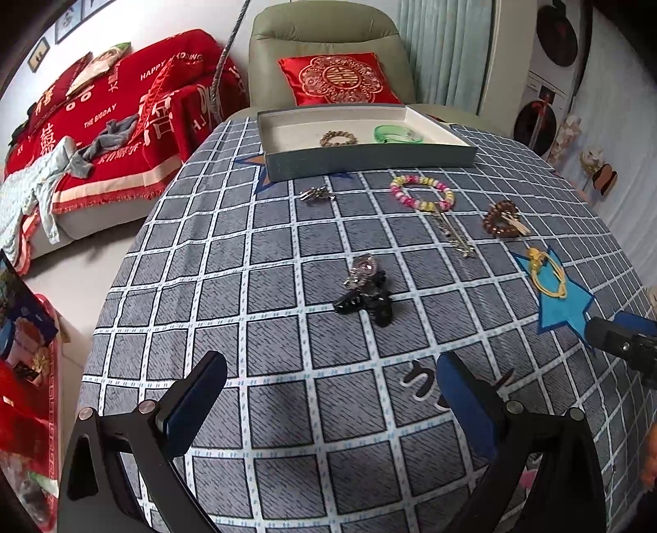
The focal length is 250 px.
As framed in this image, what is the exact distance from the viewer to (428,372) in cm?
13.6

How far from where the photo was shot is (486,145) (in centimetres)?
39.6

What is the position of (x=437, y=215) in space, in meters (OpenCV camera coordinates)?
(0.102, -0.062, 0.223)

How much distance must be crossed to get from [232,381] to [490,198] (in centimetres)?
32.6

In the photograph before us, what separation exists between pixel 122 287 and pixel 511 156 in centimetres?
64.8

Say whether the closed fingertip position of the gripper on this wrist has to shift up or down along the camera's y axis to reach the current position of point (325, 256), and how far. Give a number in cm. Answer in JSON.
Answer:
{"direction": "up", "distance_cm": 5.2}

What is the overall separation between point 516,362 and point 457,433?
0.068m

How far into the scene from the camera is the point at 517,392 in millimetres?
122

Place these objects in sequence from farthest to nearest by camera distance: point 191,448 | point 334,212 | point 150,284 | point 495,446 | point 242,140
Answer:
point 242,140, point 334,212, point 150,284, point 191,448, point 495,446

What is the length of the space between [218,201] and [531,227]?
14.24 inches

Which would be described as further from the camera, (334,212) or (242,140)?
(242,140)

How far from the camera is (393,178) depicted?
0.266m

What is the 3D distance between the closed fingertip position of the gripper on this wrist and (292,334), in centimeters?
3.2

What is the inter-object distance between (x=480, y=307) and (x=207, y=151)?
407 millimetres

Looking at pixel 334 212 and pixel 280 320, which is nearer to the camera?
pixel 280 320

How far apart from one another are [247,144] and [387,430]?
1.304ft

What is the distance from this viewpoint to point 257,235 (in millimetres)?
205

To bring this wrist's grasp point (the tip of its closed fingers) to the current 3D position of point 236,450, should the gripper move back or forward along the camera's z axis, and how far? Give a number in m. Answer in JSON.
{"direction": "back", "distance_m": 0.023}

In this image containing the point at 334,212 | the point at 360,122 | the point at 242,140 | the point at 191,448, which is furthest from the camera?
the point at 360,122

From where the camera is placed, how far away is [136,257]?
0.626 feet

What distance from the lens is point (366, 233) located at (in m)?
0.207

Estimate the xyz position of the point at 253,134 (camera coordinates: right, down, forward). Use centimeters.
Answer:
(-13.5, -25.3, 37.1)

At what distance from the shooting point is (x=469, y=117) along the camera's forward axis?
0.724m

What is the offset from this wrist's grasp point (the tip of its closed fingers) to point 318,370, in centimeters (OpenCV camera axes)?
(-0.7, 1.7, 0.7)

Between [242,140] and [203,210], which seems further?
[242,140]

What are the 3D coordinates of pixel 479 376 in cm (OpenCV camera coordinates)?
(9.3, 6.1, 13.2)

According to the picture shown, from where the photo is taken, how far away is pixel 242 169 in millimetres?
282
